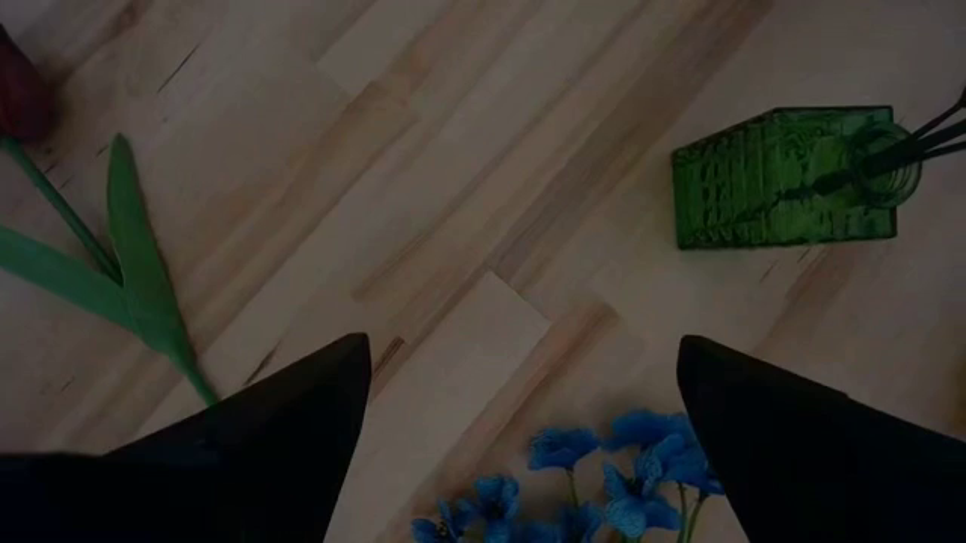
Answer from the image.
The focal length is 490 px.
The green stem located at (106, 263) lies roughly 192 millimeters from the fingertips.
